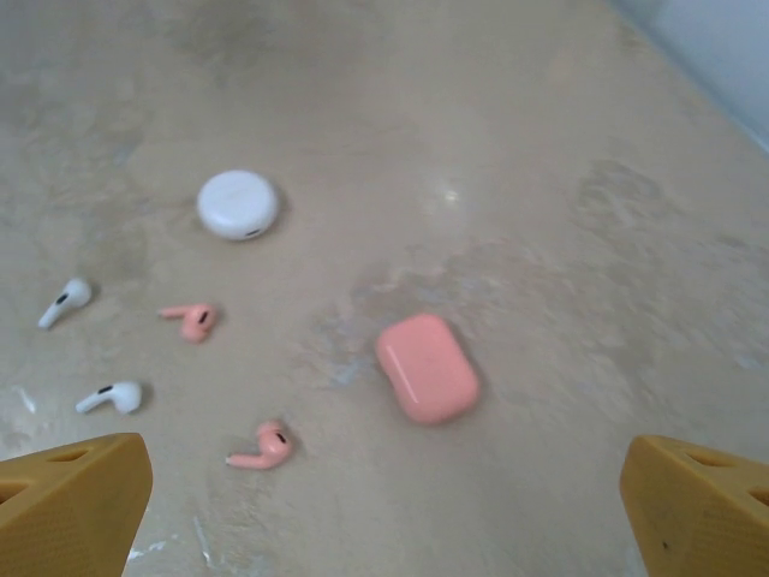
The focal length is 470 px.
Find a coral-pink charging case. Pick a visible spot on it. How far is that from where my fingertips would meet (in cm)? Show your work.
Where the fingertips would meet: at (385, 456), depth ≈ 9.4 cm
Coral-pink charging case: at (434, 379), depth ≈ 25.6 cm
Forward = object depth - fingertip depth = 25.6 - 9.4 = 16.2 cm
Right of the fingertips ≈ 2.8 cm
Down from the fingertips ≈ 1.7 cm
Straight-line distance = sqrt(forward^2 + right^2 + down^2) = sqrt(16.2^2 + 2.8^2 + 1.7^2) = 16.5 cm
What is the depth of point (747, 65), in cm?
48.6
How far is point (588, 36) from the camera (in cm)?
46.0
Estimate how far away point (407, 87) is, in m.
0.397
